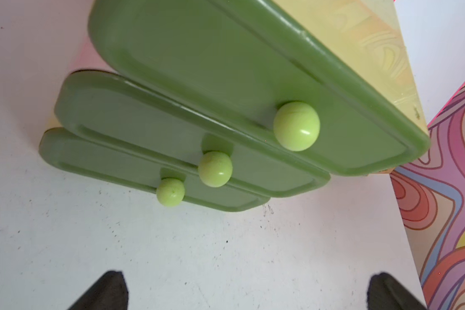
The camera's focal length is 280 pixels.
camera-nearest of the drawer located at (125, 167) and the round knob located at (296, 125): round knob
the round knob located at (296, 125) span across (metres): 0.024
